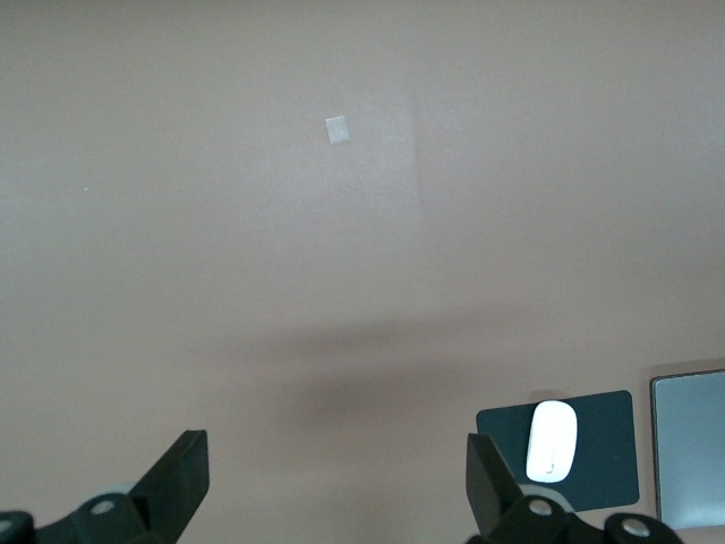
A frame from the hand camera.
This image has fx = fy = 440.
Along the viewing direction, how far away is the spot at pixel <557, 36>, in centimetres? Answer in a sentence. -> From the viewpoint of this photo, the spot at pixel <557, 36> is 52.0 cm away.
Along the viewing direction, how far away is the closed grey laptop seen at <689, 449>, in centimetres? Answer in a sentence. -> From the viewpoint of this photo, the closed grey laptop seen at <689, 449> is 57.1 cm away.
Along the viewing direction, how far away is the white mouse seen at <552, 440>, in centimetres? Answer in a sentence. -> From the viewpoint of this photo, the white mouse seen at <552, 440> is 56.0 cm away.
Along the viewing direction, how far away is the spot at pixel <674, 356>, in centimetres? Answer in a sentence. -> From the viewpoint of this photo, the spot at pixel <674, 356> is 56.5 cm away.
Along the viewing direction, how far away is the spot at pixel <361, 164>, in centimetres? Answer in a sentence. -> From the viewpoint of this photo, the spot at pixel <361, 164> is 54.1 cm away.
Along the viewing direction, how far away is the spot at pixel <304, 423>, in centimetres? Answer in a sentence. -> From the viewpoint of this photo, the spot at pixel <304, 423> is 58.1 cm away.
